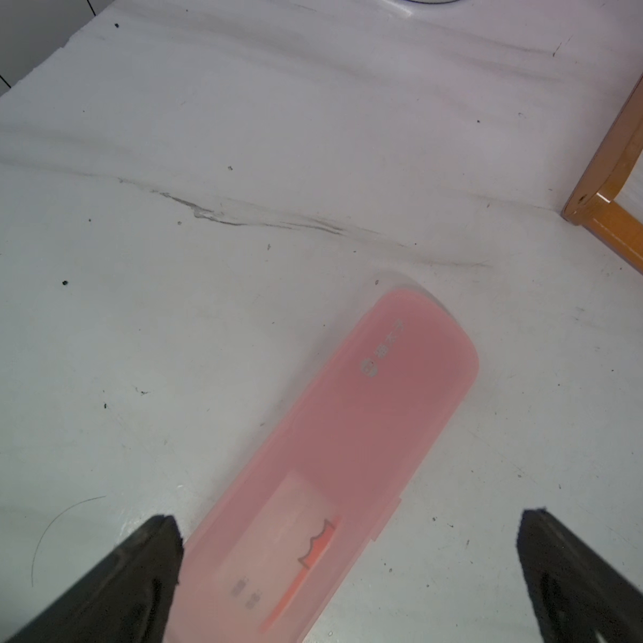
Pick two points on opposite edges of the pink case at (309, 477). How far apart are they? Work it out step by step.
Actual size ~ 8.1 cm
Opposite edges: (264, 444), (381, 529)
Size in the image = sqrt((381 - 264)**2 + (529 - 444)**2) = 145 px
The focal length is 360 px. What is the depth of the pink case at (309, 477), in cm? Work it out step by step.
Depth = focal length * actual size / size in the image = 360 * 8.1 / 145 = 20.1 cm
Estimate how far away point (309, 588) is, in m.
0.195
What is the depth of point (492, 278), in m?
0.241
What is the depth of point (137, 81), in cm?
22.9
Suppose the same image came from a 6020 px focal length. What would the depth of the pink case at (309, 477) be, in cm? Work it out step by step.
Depth = focal length * actual size / size in the image = 6020 * 8.1 / 145 = 336.3 cm
